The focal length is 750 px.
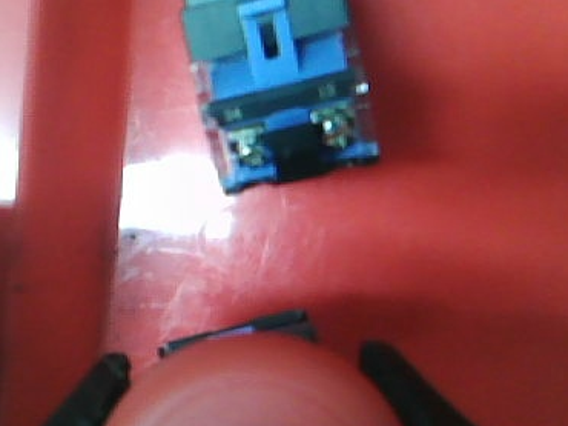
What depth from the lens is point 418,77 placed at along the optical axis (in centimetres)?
16.6

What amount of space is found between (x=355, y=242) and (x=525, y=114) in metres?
0.04

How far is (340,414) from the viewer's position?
82 millimetres

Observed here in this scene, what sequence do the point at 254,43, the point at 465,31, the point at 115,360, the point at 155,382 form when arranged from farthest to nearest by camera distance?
1. the point at 465,31
2. the point at 254,43
3. the point at 115,360
4. the point at 155,382

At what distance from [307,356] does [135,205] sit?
0.299 feet

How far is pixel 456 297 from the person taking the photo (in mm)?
167

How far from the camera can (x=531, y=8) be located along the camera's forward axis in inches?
6.46

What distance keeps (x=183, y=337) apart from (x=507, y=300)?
7.0cm

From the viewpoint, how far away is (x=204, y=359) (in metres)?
0.09

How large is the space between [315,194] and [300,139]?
0.117 feet

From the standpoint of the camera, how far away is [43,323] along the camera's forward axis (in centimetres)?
15.1

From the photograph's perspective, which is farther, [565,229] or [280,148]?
[565,229]

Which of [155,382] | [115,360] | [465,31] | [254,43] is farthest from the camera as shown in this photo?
[465,31]

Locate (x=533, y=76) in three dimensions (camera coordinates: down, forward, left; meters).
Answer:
(-0.029, 0.165, -0.053)

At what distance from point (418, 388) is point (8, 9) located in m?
0.10

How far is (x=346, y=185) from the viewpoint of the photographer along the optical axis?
6.59 inches

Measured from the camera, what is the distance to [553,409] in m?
0.17

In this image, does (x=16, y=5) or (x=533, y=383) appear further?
(x=533, y=383)

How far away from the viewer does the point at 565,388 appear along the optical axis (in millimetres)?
167

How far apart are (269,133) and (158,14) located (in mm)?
52

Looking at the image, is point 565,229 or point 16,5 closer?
point 16,5

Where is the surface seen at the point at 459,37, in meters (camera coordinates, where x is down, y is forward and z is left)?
(-0.038, 0.165, -0.038)

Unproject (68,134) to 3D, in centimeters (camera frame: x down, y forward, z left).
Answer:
(-1.6, 15.4, 4.5)
